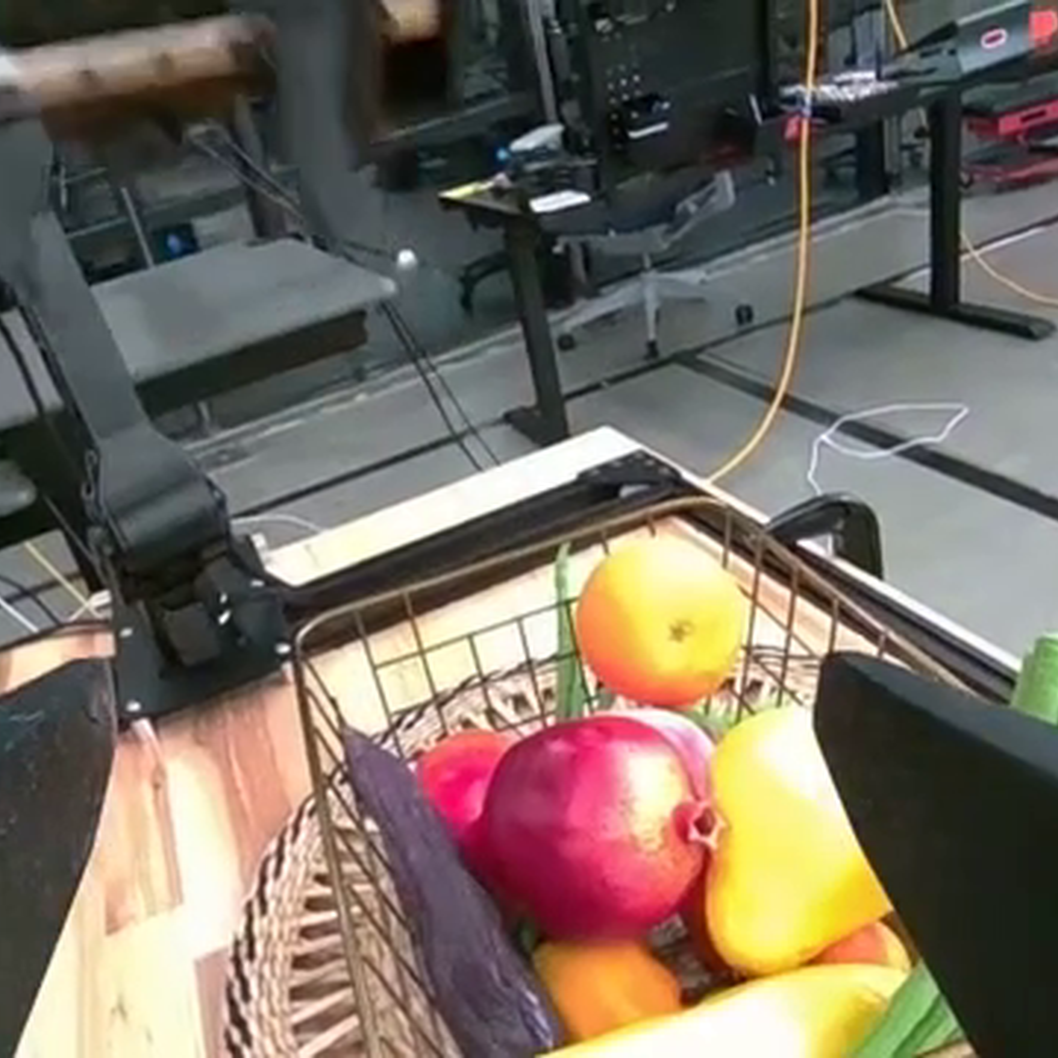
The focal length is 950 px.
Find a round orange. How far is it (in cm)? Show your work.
Pixel: (659, 618)
Opposite edges: (599, 561), (722, 683)
Span in pixels = √((722 − 599)² + (683 − 561)²) = 173 px
Physical span ≈ 7.6 cm
Depth = focal length × physical span ÷ span in pixels = 950 × 7.6 ÷ 173 = 41.7 cm
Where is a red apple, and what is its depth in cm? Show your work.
Pixel: (592, 824)
Opposite edges: (474, 827), (712, 827)
Span in pixels = 712 − 474 = 238 px
Physical span ≈ 8.5 cm
Depth = focal length × physical span ÷ span in pixels = 950 × 8.5 ÷ 238 = 33.9 cm
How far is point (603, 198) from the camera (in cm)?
223.7
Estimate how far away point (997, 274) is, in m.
3.113
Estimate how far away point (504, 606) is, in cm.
65.8
